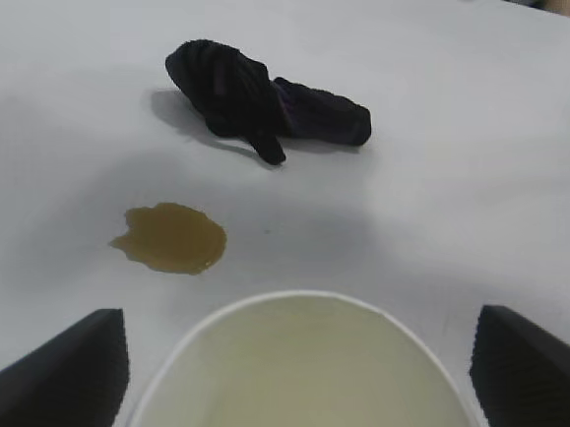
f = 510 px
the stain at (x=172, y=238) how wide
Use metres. Best guess: 0.047 metres.
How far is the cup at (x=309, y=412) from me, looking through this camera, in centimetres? The cup at (x=309, y=412) sits about 14.5 centimetres away.
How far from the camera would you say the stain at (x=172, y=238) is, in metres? I'd say 0.218 metres.
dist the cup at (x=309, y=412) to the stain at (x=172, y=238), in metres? I get 0.104 metres.
